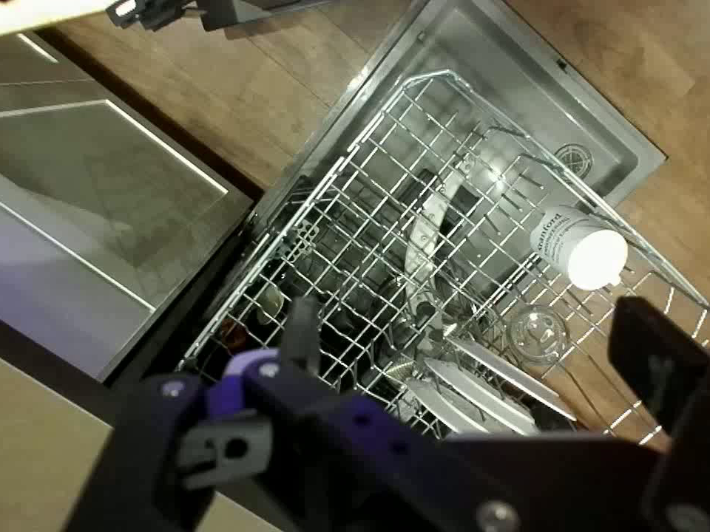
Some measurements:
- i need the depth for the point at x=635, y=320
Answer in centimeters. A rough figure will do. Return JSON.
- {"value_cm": 15}
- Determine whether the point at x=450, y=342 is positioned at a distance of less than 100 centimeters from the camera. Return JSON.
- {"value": true}
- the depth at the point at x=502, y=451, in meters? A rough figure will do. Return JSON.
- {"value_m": 0.09}
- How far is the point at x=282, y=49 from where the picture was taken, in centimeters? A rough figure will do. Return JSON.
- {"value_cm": 125}
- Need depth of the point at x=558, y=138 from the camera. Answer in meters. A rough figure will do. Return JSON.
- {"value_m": 1.06}
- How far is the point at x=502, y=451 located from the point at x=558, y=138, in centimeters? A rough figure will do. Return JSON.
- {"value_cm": 107}
